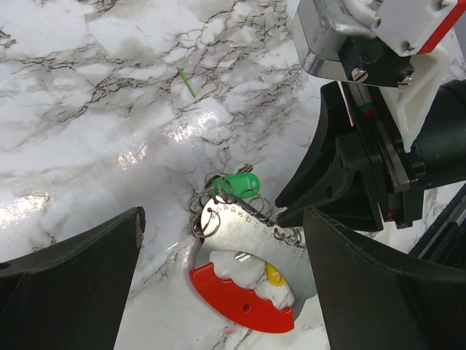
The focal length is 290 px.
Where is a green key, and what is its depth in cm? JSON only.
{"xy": [242, 185], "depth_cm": 25.0}
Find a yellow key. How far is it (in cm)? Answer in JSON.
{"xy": [275, 277], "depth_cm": 25.9}
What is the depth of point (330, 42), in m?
0.106
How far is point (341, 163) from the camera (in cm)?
15.5
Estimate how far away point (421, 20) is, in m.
0.087
